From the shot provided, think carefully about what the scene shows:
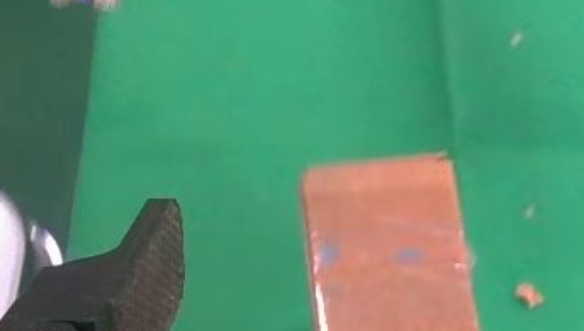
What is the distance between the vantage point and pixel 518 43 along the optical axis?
0.588 m

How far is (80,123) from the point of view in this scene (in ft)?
1.973

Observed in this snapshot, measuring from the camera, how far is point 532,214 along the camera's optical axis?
523 millimetres

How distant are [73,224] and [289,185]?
15.9 centimetres

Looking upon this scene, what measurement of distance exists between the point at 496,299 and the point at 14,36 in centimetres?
44.5

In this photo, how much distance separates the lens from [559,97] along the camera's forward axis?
562mm

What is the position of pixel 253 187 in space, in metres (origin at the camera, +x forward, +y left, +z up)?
(0.554, 0.027, -0.017)

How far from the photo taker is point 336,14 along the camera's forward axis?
61.6 centimetres

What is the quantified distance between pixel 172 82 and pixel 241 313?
20.0 cm

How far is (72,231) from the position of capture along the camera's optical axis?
0.558 meters

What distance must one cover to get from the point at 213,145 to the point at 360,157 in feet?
0.372

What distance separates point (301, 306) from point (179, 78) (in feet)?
0.702

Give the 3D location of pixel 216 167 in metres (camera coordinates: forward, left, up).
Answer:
(0.566, 0.055, -0.002)

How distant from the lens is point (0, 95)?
0.621m

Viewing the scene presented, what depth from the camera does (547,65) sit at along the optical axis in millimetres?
576

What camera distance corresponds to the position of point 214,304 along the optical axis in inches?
20.30

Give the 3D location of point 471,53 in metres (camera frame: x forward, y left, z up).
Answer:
(0.587, -0.145, 0.090)

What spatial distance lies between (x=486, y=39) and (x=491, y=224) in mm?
161
